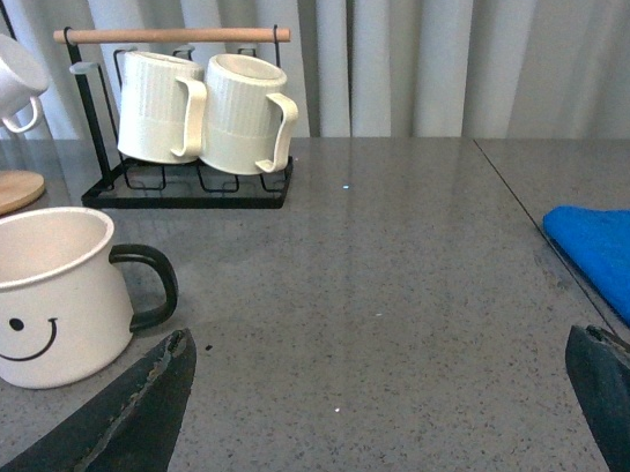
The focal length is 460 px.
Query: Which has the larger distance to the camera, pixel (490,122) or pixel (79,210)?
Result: Comparing how far pixel (490,122) and pixel (79,210) are from the camera, the farther is pixel (490,122).
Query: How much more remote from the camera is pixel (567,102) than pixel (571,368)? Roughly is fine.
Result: The offset in depth of pixel (567,102) relative to pixel (571,368) is 629 mm.
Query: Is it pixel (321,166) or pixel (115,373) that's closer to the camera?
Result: Of pixel (321,166) and pixel (115,373), the shallower in depth is pixel (115,373).
